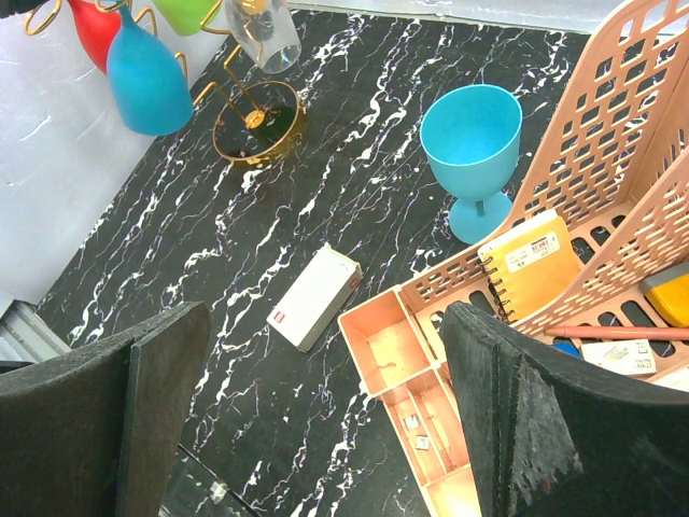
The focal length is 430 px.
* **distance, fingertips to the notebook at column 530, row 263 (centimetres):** 30.0
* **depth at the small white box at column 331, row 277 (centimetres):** 49.2
